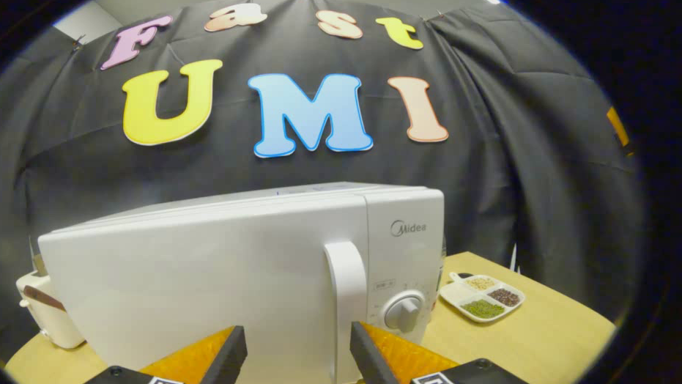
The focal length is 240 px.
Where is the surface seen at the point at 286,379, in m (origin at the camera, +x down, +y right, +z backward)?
(0.212, -0.044, -0.158)

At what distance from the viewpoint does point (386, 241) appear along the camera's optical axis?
17.4 cm

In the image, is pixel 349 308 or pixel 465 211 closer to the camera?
pixel 349 308

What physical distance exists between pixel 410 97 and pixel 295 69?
1.336ft

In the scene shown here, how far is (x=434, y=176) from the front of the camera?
73.6 centimetres

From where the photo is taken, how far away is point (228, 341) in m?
0.097

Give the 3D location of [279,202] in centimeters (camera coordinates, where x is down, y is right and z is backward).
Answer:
(0.8, -4.2, -15.7)

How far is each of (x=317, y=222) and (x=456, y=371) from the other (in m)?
0.132

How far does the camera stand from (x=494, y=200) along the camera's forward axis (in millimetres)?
778

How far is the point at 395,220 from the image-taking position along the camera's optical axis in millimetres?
175

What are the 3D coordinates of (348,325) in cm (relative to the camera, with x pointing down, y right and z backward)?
(10.3, 0.9, -13.9)

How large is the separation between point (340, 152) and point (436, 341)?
0.567 metres

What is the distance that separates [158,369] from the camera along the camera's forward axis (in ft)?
0.167

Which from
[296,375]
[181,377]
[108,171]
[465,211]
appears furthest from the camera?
[465,211]

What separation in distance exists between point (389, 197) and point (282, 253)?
0.297ft

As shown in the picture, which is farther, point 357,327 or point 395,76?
point 395,76

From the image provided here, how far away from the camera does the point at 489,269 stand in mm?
496

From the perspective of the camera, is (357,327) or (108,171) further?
(108,171)

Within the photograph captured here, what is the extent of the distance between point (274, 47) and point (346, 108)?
0.365 metres

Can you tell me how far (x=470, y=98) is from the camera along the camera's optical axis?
0.844 meters

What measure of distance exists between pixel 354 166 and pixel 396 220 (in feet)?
1.668

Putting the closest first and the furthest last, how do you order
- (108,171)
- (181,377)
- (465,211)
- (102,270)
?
(181,377), (102,270), (108,171), (465,211)

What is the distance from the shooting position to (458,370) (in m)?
0.063
